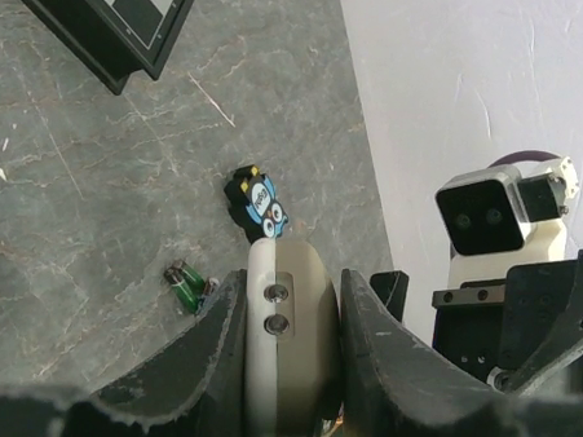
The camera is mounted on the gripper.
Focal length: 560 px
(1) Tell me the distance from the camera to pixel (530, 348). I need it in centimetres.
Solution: About 24.0 centimetres.
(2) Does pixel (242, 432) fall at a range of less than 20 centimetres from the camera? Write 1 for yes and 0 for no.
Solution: 1
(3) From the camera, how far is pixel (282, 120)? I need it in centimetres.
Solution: About 59.4 centimetres.
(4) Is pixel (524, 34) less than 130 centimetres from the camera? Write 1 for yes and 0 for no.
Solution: 1
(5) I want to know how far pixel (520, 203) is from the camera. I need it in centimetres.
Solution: About 28.3 centimetres.
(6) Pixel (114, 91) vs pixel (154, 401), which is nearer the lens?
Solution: Pixel (154, 401).
